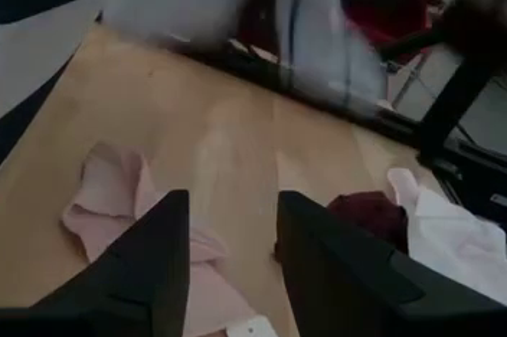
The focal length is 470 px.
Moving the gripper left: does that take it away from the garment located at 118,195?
no
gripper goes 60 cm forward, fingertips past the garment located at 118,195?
yes
